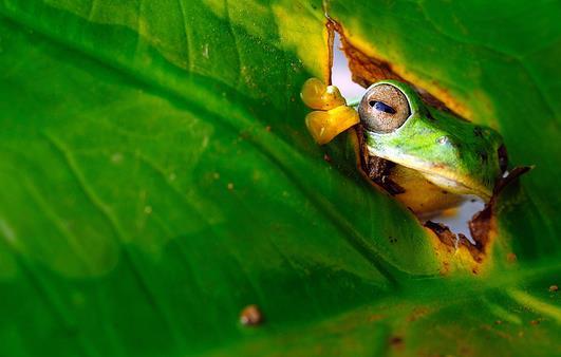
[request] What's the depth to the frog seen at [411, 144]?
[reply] Approx. 149 mm
